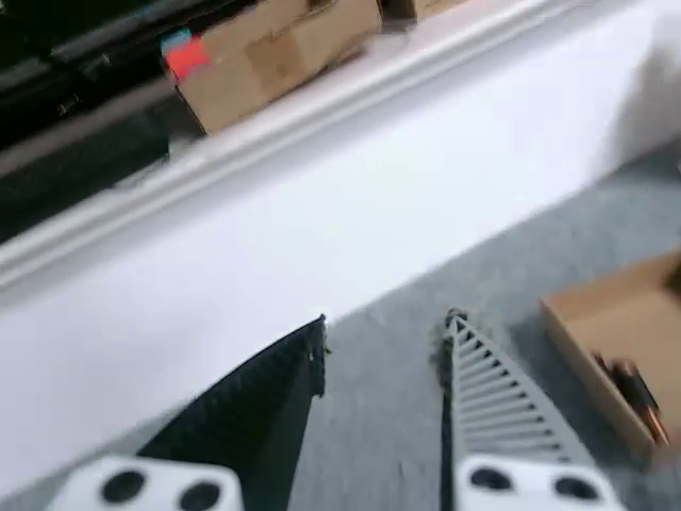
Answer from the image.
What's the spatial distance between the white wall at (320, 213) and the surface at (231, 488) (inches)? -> 16.8 inches
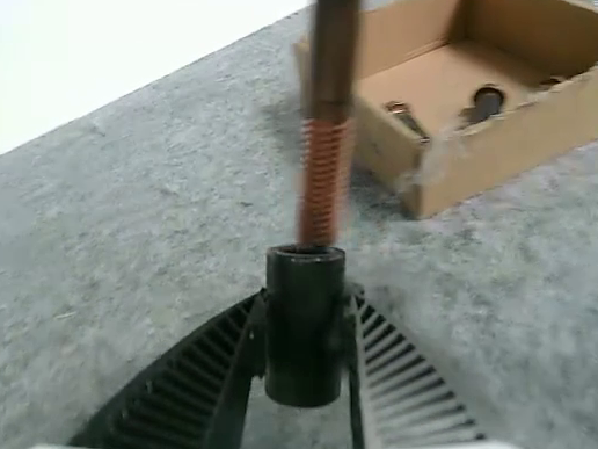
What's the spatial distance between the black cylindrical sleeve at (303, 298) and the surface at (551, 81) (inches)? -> 11.4 inches
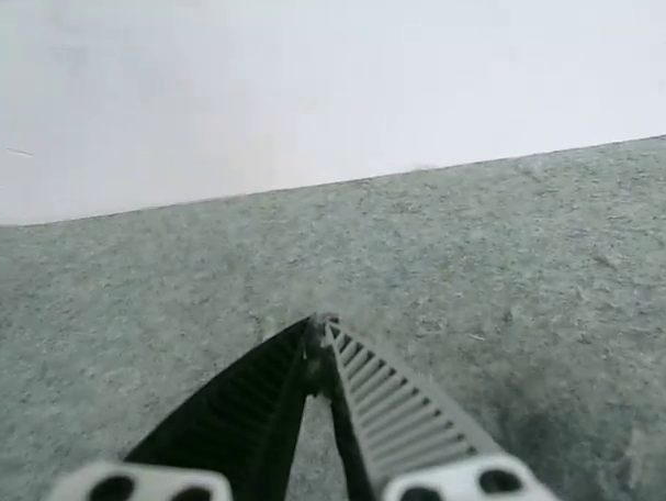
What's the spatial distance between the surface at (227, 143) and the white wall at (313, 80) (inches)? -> 3.8 inches
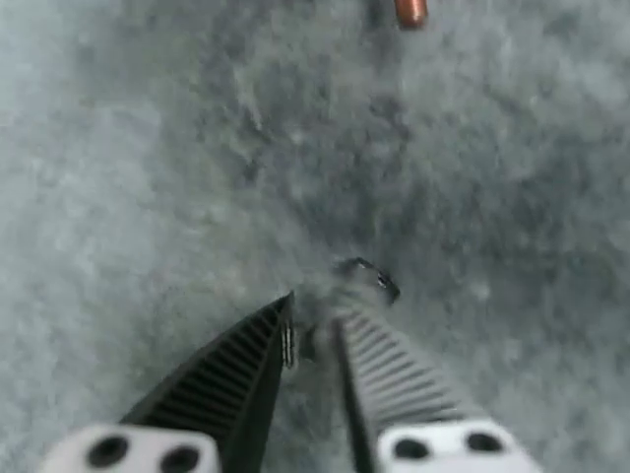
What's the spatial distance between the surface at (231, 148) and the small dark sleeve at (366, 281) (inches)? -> 2.9 inches
